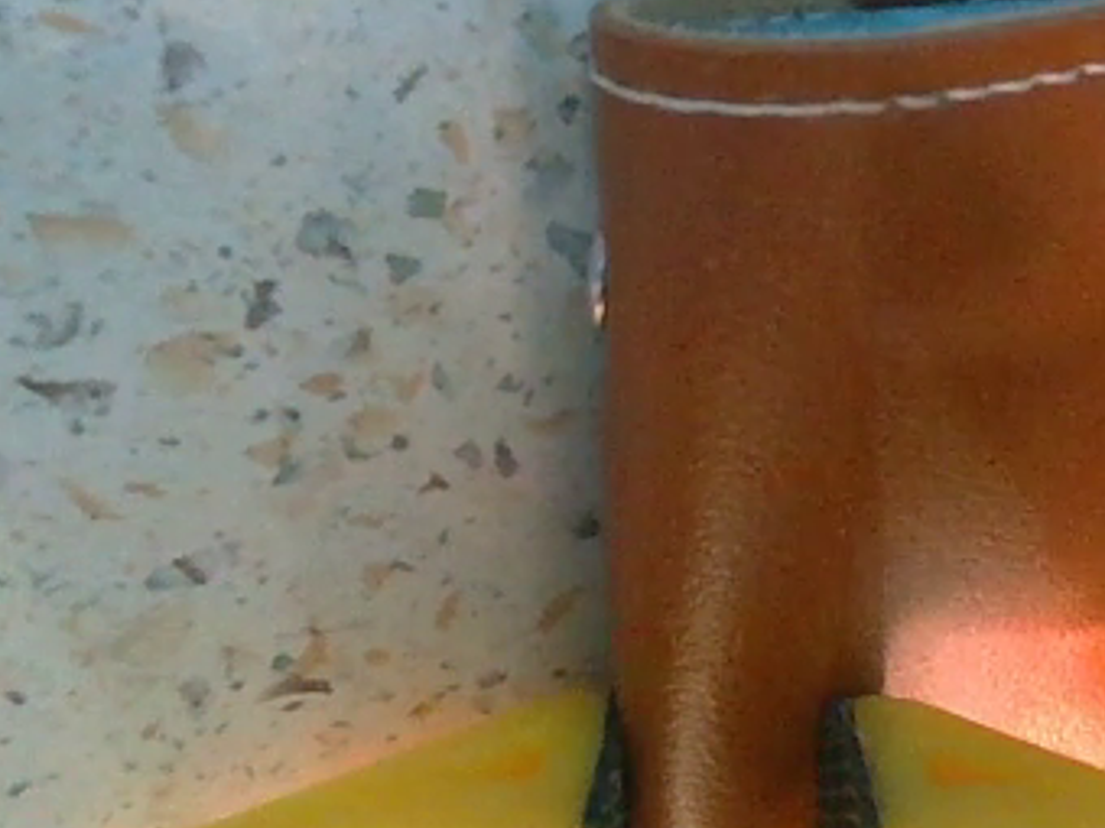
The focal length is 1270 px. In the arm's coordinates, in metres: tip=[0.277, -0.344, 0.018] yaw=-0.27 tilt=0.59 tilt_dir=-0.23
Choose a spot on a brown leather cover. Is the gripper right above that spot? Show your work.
Brown leather cover: at (1015, 313)
Spot straight below the gripper: (732, 761)
Offset right in the image ≈ 0.013 m
Offset up in the image ≈ 0.038 m
Image right, in the arm's axes = (cos(yaw), sin(yaw)) = (cos(-0.27), sin(-0.27)) = (0.964, -0.267)
Image up, in the arm's axes = (-sin(yaw), cos(yaw)) = (0.267, 0.964)
Move = offset right · image right + offset up · image up = 0.013 · (0.964, -0.267) + 0.038 · (0.267, 0.964) = (0.023, 0.033) m
Target = tip + move = (0.277, -0.344) + (0.023, 0.033) = (0.300, -0.311) m
Distance to move = √(0.023² + 0.033²) = 0.040 m
Lined up (within 0.02 m)? 0.040 ≥ 0.02, so no
